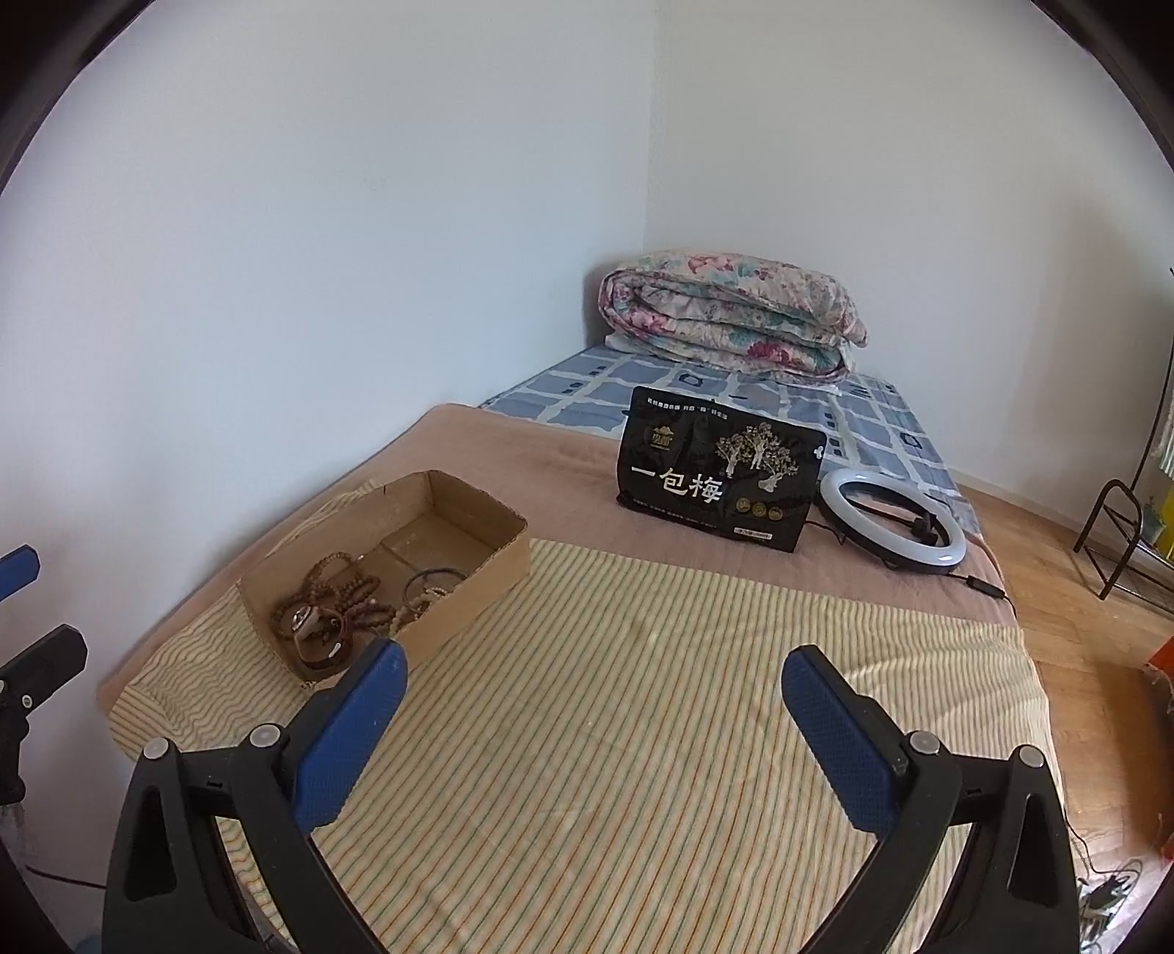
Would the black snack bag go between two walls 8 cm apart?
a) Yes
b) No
b) No
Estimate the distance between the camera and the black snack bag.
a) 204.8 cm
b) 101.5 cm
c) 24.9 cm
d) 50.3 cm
d) 50.3 cm
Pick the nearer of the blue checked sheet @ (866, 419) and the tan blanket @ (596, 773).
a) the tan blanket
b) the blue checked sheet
a) the tan blanket
